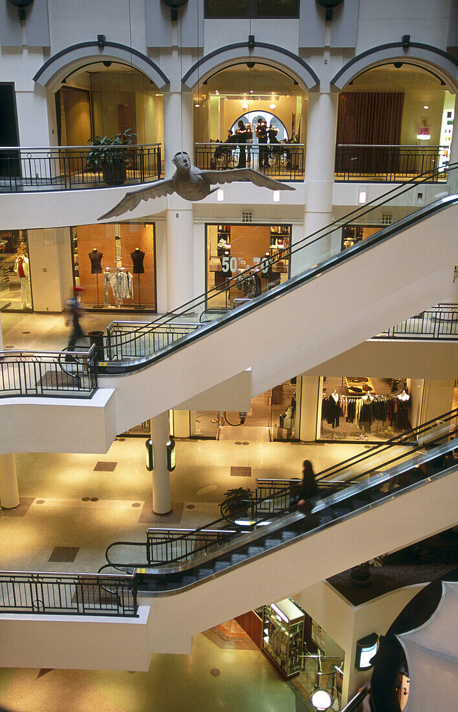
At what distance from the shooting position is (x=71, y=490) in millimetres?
14648

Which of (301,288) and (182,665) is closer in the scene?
(301,288)

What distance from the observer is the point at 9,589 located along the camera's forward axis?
1071 cm

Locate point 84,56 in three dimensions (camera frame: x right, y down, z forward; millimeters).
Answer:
(-3033, -6276, 13867)

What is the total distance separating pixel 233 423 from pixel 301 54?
9.23 meters

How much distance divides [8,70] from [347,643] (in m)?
13.1

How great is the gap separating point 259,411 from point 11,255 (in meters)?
7.79

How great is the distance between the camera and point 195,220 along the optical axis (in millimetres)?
15484

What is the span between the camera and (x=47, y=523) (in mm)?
13352

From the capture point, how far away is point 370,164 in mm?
16812

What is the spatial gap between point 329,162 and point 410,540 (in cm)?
846

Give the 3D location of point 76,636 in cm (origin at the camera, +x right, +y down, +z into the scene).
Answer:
(-229, 422, 995)

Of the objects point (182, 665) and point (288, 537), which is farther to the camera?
point (182, 665)

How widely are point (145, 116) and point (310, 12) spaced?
576 centimetres

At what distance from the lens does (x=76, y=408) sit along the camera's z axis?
9820mm

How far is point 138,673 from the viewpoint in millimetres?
12320

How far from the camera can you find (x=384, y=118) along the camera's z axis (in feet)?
59.0

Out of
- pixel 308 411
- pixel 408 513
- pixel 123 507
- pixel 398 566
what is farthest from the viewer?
pixel 308 411

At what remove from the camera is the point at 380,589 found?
35.7 ft

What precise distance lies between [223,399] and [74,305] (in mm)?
3103

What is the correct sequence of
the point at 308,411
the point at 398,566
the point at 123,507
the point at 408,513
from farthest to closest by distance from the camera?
the point at 308,411 > the point at 123,507 > the point at 398,566 > the point at 408,513

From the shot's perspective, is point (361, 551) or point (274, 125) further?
point (274, 125)

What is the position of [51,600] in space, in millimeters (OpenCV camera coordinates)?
(-2787, 3833, 10375)
